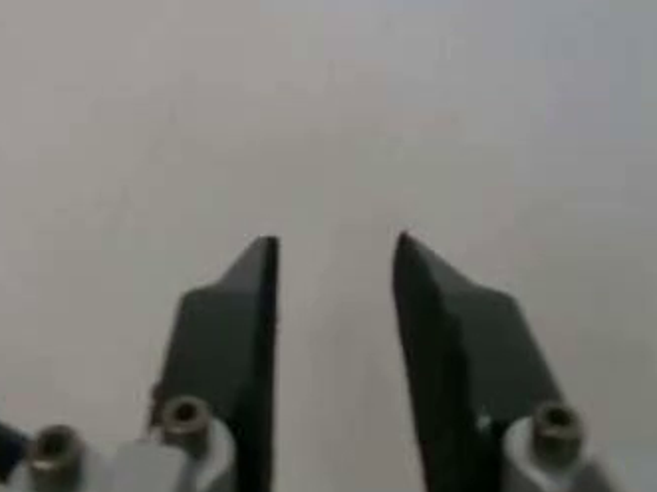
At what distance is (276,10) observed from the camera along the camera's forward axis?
446mm

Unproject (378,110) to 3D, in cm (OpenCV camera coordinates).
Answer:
(3.3, -7.0, 45.1)

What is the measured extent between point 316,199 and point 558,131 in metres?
0.167

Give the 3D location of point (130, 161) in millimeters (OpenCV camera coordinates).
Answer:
(-156, -49, 498)

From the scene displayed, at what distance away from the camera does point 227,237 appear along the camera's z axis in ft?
1.638

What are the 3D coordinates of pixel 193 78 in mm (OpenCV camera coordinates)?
(-99, -91, 471)

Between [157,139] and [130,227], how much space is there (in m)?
0.063

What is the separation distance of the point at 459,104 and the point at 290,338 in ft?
0.611

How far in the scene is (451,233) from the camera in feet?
1.519

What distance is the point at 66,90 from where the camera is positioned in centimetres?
49.4

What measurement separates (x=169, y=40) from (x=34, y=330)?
0.801 feet

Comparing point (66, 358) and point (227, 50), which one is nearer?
point (227, 50)

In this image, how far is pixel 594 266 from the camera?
0.450 m

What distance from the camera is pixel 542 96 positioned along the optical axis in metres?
0.429

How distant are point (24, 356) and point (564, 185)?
466 mm

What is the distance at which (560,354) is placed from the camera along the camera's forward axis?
1.546ft

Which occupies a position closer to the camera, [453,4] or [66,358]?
[453,4]

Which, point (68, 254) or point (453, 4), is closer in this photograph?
point (453, 4)

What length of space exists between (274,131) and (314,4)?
73 millimetres

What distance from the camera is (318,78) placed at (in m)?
0.453

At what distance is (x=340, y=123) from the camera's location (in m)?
0.458
